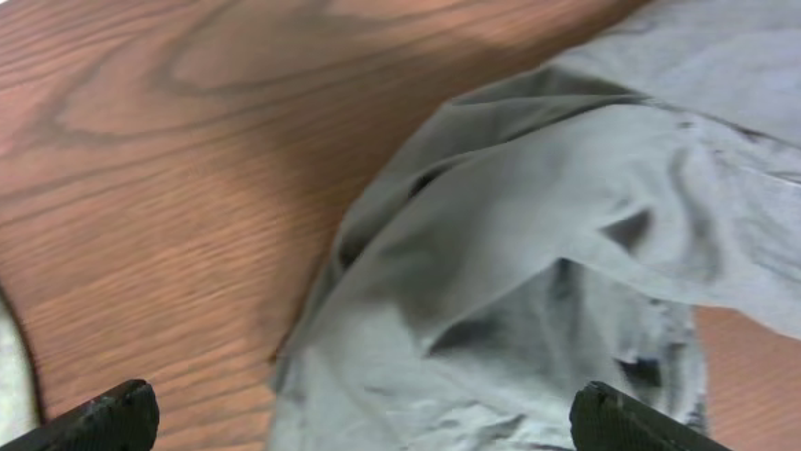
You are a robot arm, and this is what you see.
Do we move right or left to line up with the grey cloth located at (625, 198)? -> Right, judging by the image.
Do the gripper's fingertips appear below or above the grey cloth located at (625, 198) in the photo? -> The gripper's fingertips appear below the grey cloth located at (625, 198) in the photo.
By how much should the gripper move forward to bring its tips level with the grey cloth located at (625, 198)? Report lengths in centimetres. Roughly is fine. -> Around 9 centimetres to go.
